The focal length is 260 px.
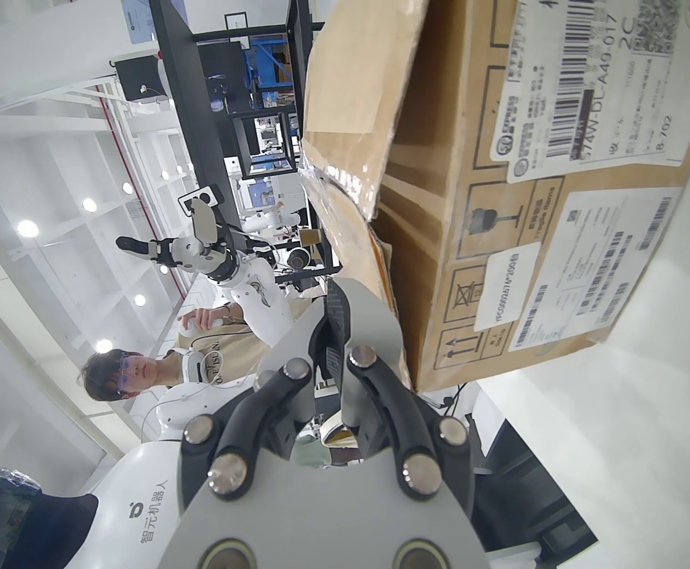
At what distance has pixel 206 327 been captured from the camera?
0.999m

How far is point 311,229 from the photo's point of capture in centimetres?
103.2

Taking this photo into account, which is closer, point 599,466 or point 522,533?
point 599,466

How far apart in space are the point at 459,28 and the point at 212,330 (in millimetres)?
1099

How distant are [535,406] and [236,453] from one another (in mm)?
330

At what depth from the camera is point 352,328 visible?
3.65 inches

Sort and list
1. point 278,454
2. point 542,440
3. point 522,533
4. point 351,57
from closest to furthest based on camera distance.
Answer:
point 278,454 < point 351,57 < point 542,440 < point 522,533

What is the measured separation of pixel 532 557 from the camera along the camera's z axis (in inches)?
21.53

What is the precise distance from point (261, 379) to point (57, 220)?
18.086 ft

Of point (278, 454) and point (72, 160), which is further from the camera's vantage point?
point (72, 160)

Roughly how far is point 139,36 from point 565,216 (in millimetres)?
4643

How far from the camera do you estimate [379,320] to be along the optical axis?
0.313 ft

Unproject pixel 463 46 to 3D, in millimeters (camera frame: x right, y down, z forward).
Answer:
(44, -80, 79)

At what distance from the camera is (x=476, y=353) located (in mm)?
163

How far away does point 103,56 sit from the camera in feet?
9.128

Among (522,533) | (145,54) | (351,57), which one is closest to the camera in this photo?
(351,57)

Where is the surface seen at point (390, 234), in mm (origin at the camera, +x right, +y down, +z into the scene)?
(35, -32, 164)

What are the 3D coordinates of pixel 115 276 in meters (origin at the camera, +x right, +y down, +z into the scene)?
(-3.875, -0.185, 4.554)

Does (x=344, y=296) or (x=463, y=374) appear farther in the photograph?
(x=463, y=374)

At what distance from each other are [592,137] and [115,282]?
5991 mm

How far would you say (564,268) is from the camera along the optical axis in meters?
0.137

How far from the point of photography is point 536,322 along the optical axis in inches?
6.22

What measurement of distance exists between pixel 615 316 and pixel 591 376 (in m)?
0.066
